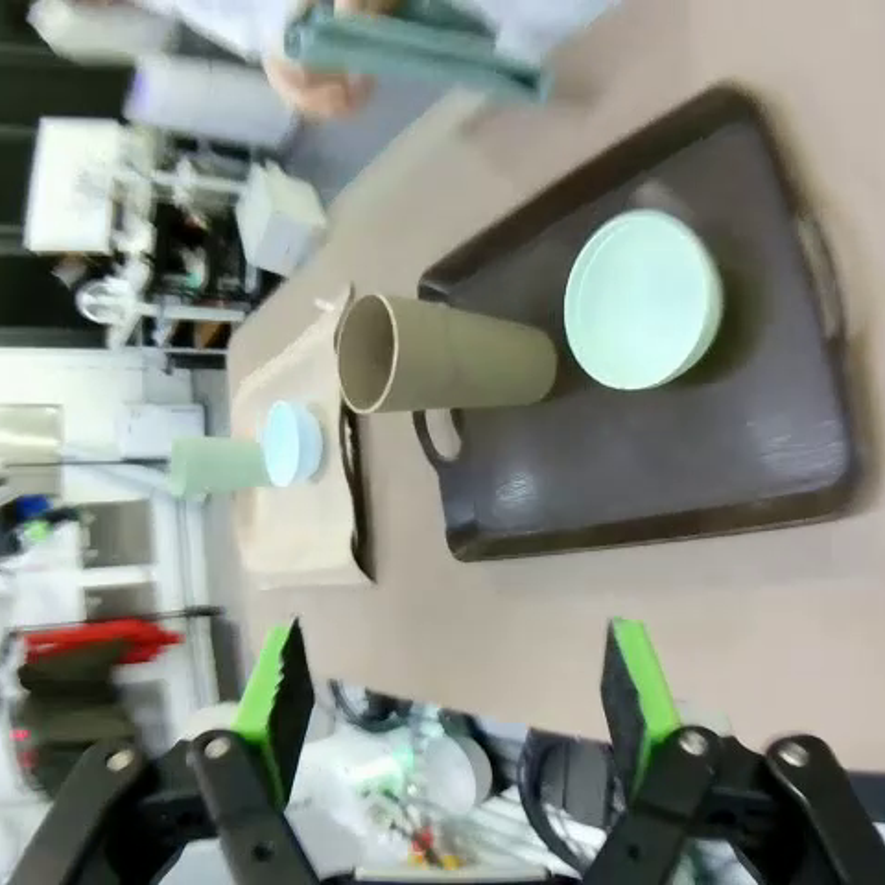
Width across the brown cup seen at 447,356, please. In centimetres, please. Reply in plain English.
To fit around the brown cup seen at 447,356, the fingers should spread 7.7 centimetres.
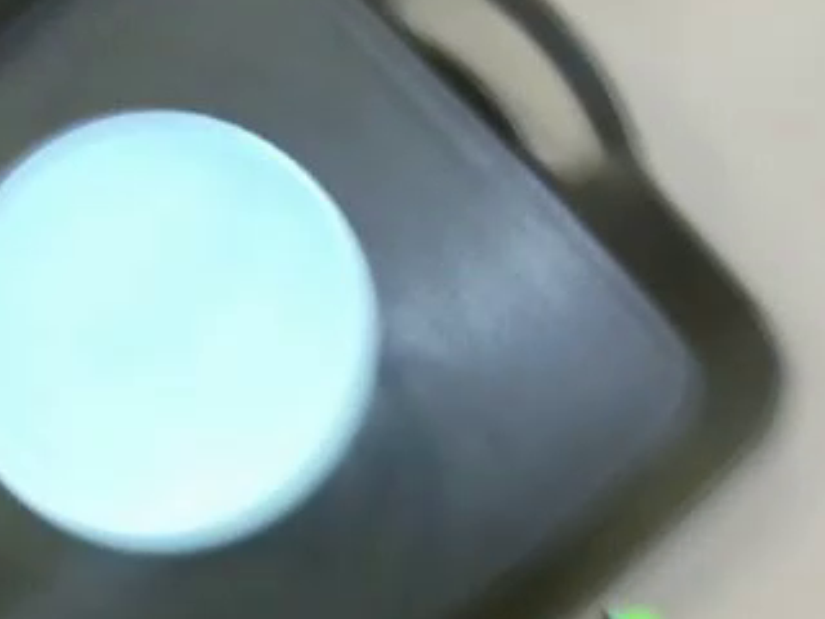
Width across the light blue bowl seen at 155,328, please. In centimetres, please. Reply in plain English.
To fit around the light blue bowl seen at 155,328, the fingers should spread 11.8 centimetres.
